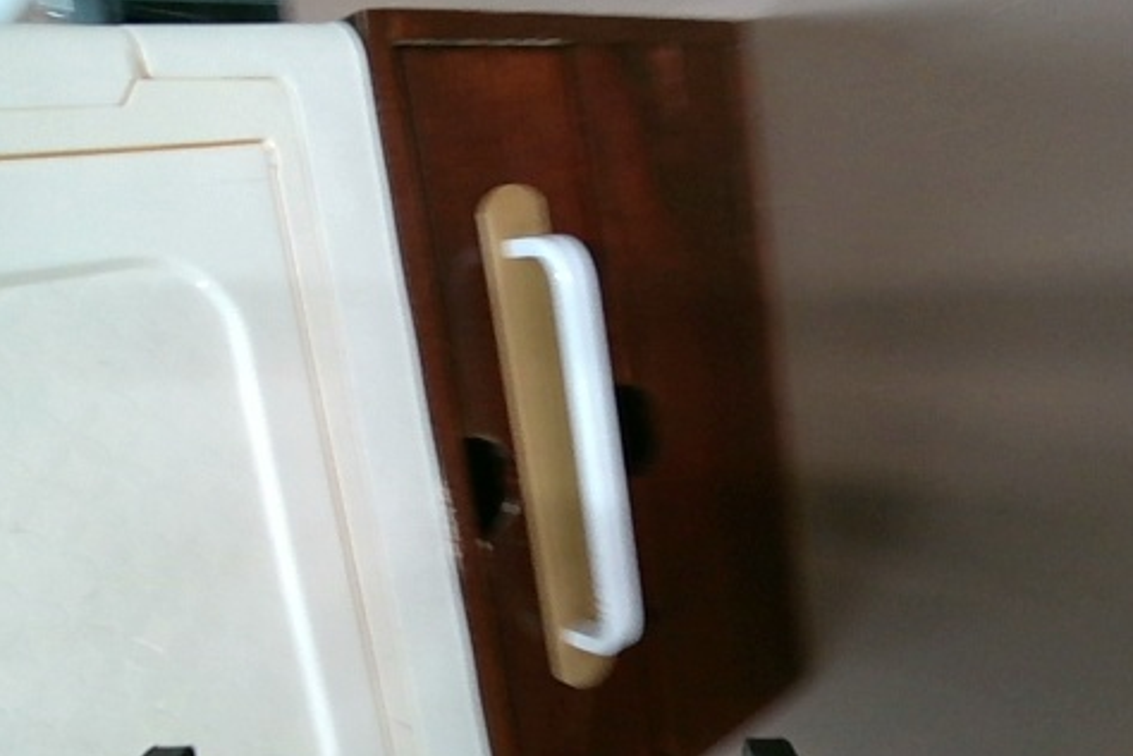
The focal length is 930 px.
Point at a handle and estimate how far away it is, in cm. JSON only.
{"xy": [565, 259], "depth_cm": 33.5}
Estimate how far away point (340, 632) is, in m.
0.33
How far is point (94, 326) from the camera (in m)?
0.27
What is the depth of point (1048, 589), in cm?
38.2
